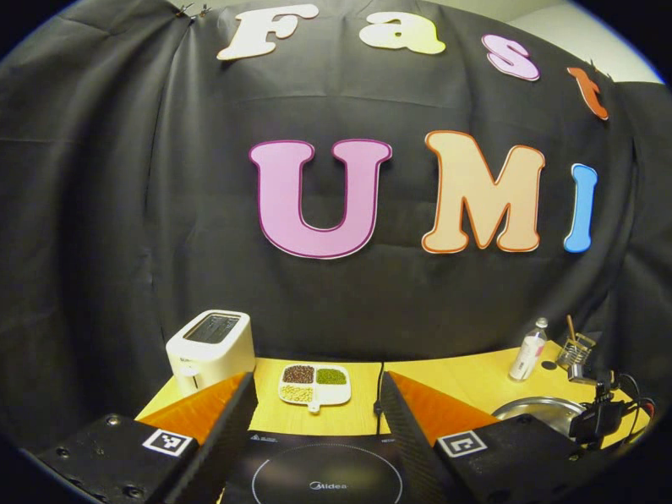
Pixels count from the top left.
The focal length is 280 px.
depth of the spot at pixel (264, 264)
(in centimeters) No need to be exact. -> Approximately 61 cm.
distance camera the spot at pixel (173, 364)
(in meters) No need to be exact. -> Around 0.37 m.
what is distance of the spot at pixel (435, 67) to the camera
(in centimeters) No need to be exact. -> Around 49 cm.
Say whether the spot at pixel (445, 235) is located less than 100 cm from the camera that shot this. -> yep
